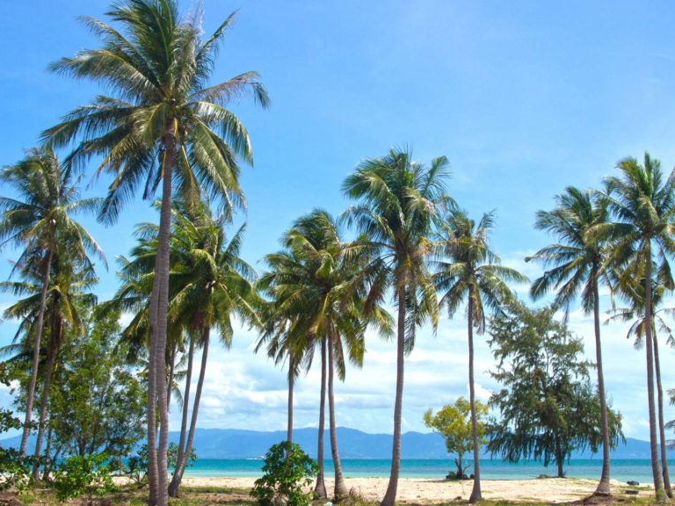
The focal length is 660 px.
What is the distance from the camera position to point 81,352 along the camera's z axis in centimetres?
3286

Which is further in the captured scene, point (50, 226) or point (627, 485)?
point (627, 485)

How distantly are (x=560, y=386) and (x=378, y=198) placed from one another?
896 inches

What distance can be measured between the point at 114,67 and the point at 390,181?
9.74 m

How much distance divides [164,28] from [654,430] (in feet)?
68.4

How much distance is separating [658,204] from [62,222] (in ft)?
74.3

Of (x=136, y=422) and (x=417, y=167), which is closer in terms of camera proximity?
(x=417, y=167)

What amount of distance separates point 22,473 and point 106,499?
35.5 feet

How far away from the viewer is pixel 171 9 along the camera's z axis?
1661 cm

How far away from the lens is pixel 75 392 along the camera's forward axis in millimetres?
31237

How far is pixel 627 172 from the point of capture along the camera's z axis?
2516 centimetres

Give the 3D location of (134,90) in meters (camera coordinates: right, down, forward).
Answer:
(-4.99, -3.98, 16.48)

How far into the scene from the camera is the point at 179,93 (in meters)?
16.6

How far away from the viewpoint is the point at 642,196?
24.4 meters

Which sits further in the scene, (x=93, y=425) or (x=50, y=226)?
(x=93, y=425)

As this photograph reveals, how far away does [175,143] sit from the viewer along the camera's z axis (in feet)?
55.8

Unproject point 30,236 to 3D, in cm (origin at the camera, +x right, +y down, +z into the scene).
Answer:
(-1145, -61, 2518)

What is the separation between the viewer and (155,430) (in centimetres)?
1592

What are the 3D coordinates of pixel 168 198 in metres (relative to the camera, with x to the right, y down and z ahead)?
(-4.19, -1.36, 16.62)

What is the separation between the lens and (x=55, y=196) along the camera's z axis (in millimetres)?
25970

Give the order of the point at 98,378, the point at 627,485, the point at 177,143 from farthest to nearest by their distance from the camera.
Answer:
the point at 627,485 > the point at 98,378 > the point at 177,143

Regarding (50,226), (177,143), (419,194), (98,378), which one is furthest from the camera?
(98,378)

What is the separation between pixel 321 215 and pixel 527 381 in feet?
63.5
